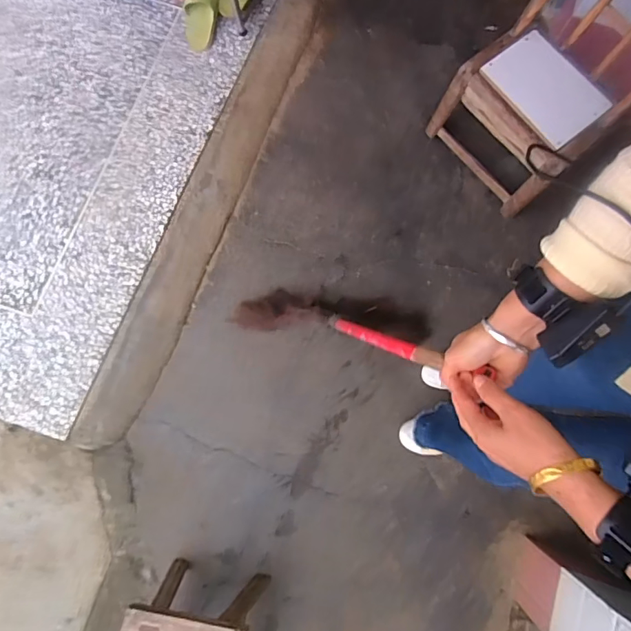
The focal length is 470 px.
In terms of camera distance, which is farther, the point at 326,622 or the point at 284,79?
the point at 284,79

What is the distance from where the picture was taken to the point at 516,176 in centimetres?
130.9

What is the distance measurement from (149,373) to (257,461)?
1.172 feet

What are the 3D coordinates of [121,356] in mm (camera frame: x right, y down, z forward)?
(-492, 96, 1291)

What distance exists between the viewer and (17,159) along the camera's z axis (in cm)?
136.1

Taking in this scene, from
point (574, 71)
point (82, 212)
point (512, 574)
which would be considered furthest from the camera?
point (82, 212)

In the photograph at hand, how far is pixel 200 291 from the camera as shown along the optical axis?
133.3cm

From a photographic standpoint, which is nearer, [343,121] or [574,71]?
[574,71]

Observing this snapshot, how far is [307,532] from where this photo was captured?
1244mm

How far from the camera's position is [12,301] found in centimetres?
133.9

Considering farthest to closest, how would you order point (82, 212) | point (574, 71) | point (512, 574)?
point (82, 212)
point (512, 574)
point (574, 71)

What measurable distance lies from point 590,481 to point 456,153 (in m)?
1.115

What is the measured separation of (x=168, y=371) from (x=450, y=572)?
0.868 m

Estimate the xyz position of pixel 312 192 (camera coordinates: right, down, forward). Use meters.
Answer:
(-0.006, -0.367, 1.365)

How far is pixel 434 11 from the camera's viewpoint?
54.63 inches

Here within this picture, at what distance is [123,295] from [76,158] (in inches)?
16.77

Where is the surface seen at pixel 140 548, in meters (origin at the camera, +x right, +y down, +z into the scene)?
(-0.415, 0.553, 1.266)

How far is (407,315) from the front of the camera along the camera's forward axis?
1.261 metres

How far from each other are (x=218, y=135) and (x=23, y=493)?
104.4cm

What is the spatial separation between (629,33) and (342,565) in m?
1.417

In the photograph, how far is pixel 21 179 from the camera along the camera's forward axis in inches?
53.25

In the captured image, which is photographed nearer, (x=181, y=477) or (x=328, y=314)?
(x=328, y=314)

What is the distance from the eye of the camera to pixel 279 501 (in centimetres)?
125.6
